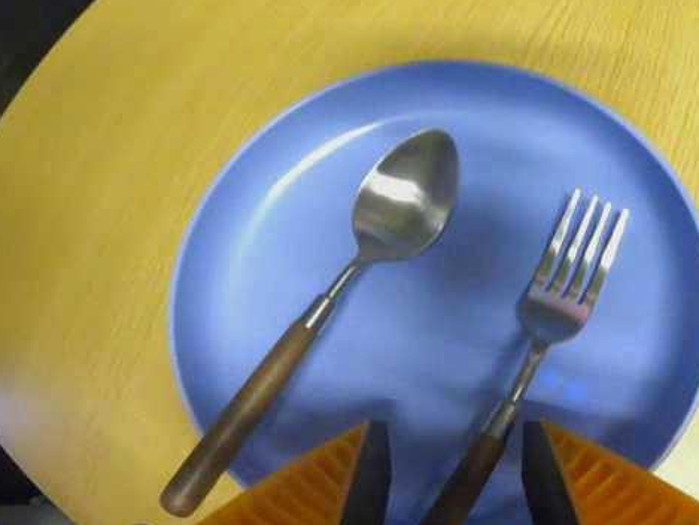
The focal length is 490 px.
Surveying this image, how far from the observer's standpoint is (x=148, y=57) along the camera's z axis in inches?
12.09

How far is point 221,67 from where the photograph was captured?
0.890ft

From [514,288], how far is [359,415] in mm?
80

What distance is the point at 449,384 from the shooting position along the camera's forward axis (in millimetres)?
169

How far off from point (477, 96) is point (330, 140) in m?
0.07

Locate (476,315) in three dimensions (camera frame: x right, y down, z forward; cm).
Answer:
(4.6, 2.2, 17.3)

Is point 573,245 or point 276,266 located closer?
point 573,245

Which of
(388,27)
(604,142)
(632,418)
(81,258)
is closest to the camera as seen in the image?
(632,418)

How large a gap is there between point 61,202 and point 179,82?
0.12 metres

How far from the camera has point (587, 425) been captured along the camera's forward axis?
14.5 centimetres

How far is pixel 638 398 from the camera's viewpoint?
0.453ft

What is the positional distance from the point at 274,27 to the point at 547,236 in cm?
22.0

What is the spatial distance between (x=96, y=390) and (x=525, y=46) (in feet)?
0.99

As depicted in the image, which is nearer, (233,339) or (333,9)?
(233,339)

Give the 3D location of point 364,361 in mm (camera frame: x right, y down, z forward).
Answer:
(5, 43, 182)

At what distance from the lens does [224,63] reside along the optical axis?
0.891 feet

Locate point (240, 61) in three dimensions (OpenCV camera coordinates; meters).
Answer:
(-0.071, -0.135, 0.267)

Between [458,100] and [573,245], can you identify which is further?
[458,100]

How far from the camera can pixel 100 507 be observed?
0.22 meters

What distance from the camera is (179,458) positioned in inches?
8.17

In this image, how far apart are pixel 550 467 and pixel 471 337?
6.9 centimetres

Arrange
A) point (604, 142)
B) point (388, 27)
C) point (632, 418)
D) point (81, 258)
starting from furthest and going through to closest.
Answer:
point (81, 258), point (388, 27), point (604, 142), point (632, 418)

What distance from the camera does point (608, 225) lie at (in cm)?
16.1
